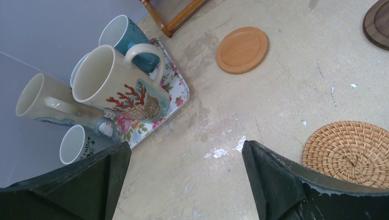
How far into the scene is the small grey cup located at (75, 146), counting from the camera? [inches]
roughly 13.6 in
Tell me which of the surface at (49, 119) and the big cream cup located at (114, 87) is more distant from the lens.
the surface at (49, 119)
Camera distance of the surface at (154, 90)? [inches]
roughly 13.0 in
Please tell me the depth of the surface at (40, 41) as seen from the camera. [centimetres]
roughly 51.2 cm
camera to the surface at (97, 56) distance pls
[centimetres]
roughly 30.2 cm
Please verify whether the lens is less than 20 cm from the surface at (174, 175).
no
